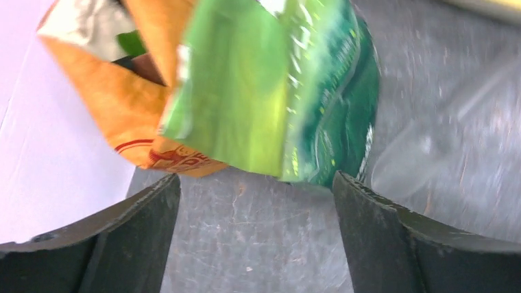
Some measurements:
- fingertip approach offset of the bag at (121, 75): 21.3 centimetres
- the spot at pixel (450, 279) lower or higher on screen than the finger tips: Lower
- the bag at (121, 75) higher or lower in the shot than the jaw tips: Higher
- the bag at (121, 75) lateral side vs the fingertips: Left
